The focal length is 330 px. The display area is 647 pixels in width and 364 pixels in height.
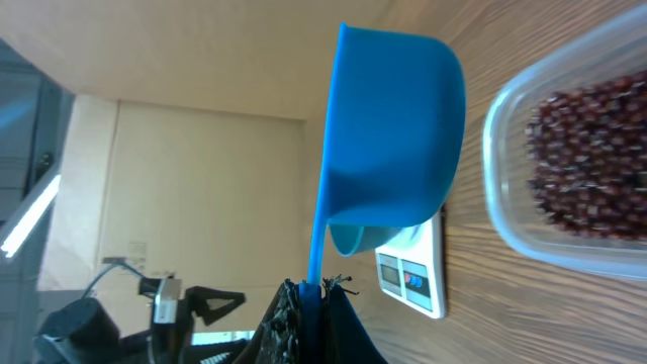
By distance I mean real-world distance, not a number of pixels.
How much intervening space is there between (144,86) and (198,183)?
1.131 ft

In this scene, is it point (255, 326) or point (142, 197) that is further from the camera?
point (255, 326)

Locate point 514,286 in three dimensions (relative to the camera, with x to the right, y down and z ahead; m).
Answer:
(0.172, 0.094, 0.289)

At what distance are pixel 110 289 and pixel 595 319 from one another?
3.994 feet

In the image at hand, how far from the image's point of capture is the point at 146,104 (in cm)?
109.0

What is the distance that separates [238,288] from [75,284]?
0.49 m

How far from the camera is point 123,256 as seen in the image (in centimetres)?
103.8

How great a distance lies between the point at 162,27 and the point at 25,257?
2.88 meters

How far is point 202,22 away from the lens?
2.112ft

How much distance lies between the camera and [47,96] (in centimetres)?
273.4

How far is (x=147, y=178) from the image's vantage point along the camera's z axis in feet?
3.50

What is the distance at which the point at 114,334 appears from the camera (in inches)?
16.11

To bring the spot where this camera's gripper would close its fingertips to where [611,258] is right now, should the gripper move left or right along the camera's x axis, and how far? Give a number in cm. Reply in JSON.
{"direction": "right", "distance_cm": 14.0}

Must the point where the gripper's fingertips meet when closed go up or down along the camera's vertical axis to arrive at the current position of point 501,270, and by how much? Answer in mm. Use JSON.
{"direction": "down", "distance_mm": 49}

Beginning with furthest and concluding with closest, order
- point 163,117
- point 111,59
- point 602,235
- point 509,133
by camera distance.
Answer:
1. point 163,117
2. point 111,59
3. point 509,133
4. point 602,235

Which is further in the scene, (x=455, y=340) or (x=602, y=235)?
(x=455, y=340)

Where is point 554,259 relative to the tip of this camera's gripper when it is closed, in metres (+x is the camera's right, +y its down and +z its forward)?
(0.128, 0.008, 0.082)

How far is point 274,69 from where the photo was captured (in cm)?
82.4

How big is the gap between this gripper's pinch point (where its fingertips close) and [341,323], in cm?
2.8

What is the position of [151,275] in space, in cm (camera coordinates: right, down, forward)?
(-55.1, 30.9, 106.0)

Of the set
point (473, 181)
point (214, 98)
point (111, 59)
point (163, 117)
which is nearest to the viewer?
point (473, 181)

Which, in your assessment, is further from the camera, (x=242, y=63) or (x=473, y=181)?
(x=242, y=63)

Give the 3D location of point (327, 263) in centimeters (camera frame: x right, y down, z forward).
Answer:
(1.7, 22.0, 87.4)

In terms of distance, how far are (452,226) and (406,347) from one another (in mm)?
204

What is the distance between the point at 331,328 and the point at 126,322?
4.080 ft

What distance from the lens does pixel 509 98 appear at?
21.3cm

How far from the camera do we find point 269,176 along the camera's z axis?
120.5cm
